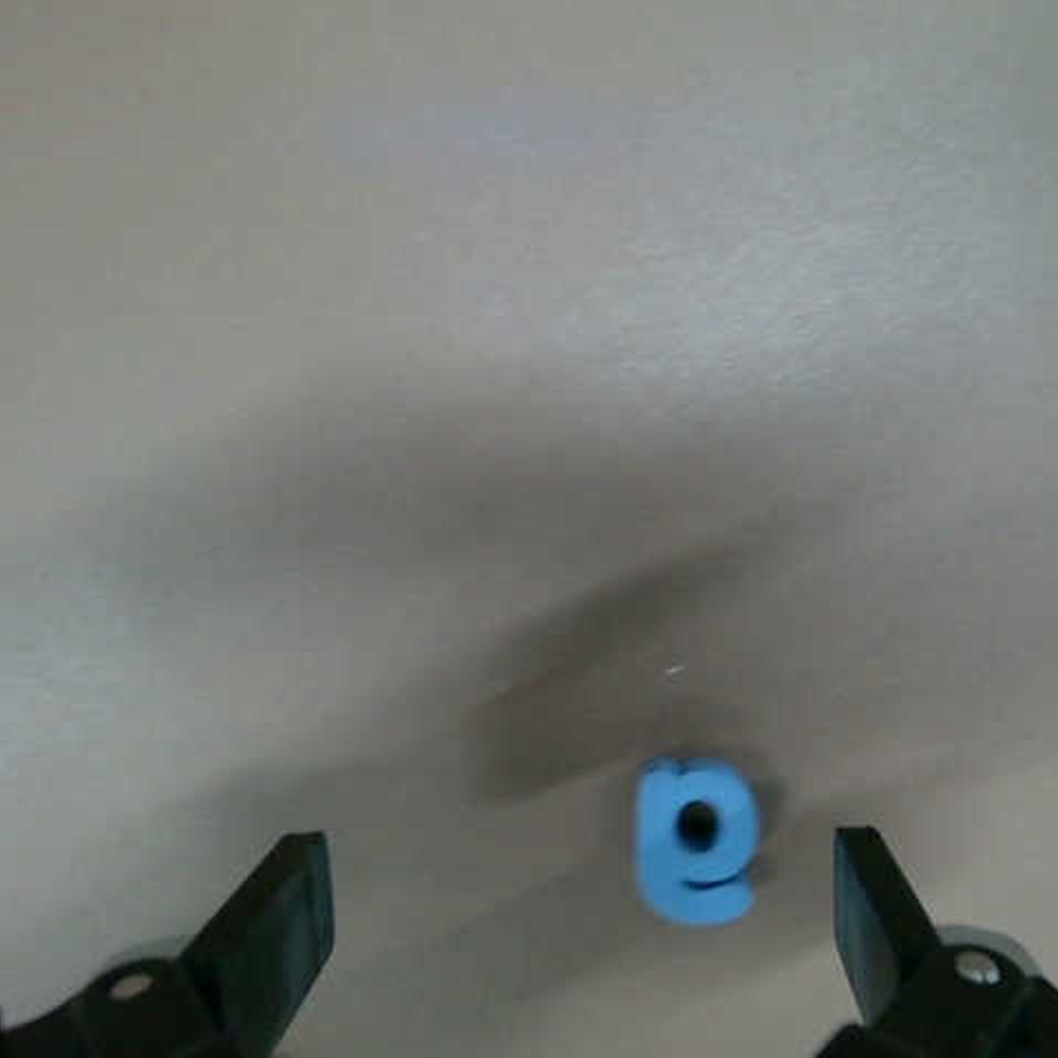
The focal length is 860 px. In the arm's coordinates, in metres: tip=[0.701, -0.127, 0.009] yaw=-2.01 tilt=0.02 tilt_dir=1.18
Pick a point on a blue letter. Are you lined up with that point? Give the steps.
Blue letter: pixel (696, 813)
Spot straight below the gripper: (589, 813)
Error right in the picture: about 0.022 m
Error up in the picture: about -0.001 m
Picture right, in the arm's axes = (cos(yaw), sin(yaw)) = (cos(-2.01), sin(-2.01)) = (-0.425, -0.905)
Picture up, in the arm's axes = (-sin(yaw), cos(yaw)) = (0.905, -0.425)
Move = error right * picture right + error up * picture up = 0.022 * (-0.425, -0.905) + (-0.001) * (0.905, -0.425) = (-0.010, -0.019) m
New position = tip + move = (0.701, -0.127) + (-0.010, -0.019) = (0.691, -0.146) m
Length of the move = sqrt((-0.010)^2 + (-0.019)^2) = 0.021 m
Lined up (within 0.02 m)? 0.021 >= 0.02, so no
